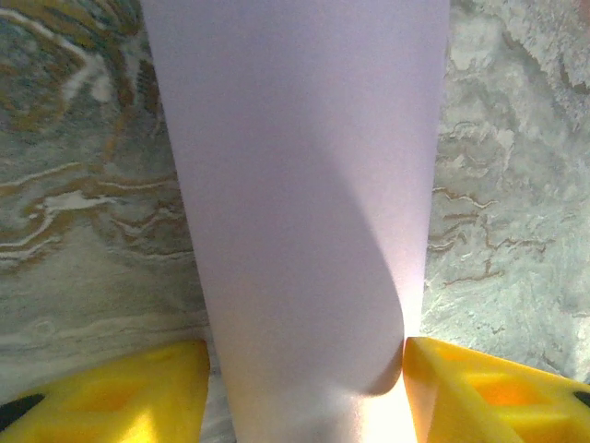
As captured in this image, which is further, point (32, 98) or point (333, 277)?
point (333, 277)

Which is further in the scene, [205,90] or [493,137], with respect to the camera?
[493,137]

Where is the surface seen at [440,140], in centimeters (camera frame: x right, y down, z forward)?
(4.6, -2.7, 11.9)

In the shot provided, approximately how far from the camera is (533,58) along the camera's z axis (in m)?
0.131

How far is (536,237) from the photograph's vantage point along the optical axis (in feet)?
0.598

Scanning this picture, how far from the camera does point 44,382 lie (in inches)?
3.03

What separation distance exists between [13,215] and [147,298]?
31 mm

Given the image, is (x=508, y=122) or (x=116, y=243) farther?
(x=508, y=122)

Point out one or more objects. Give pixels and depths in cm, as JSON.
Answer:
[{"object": "sheet", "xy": [295, 203], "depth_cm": 7.9}]

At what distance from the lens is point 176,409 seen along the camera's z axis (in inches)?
2.84

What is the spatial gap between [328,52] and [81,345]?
8.1 centimetres

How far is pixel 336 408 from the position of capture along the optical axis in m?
0.101

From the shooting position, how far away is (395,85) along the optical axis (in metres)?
0.080

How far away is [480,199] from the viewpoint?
143 mm

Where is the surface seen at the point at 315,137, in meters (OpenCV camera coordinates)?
(0.003, -0.017, 0.075)

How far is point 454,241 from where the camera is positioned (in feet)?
0.468

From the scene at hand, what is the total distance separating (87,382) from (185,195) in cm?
4.1
